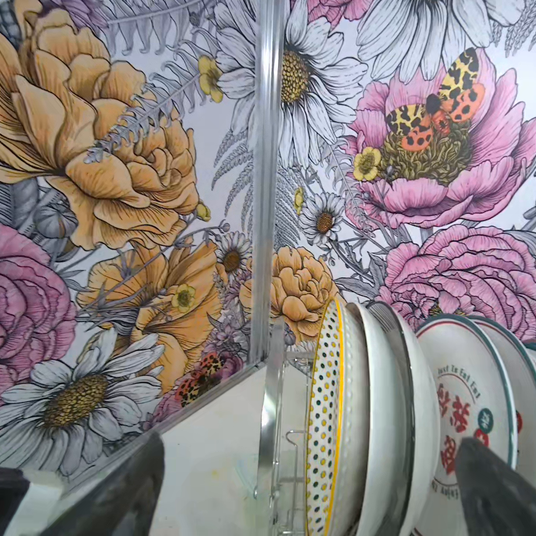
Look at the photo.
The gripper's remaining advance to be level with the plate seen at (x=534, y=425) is 85 mm.
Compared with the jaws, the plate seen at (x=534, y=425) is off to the right.
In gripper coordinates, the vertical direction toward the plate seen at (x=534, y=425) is down.
